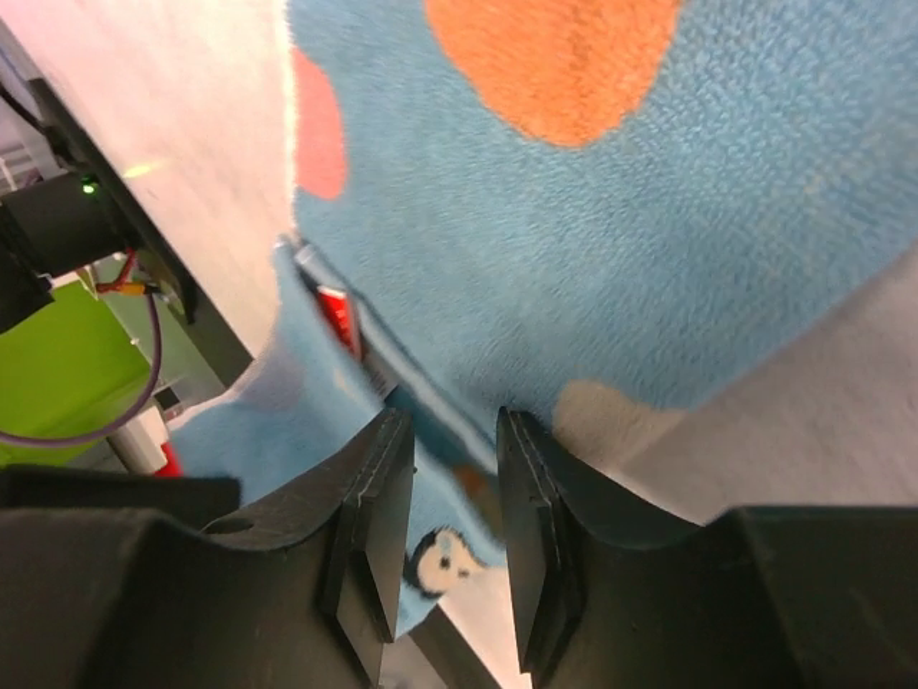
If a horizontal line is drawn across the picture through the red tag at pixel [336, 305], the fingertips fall below it.
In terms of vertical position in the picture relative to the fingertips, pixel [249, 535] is further down.
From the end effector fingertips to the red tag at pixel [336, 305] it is 0.06 metres.
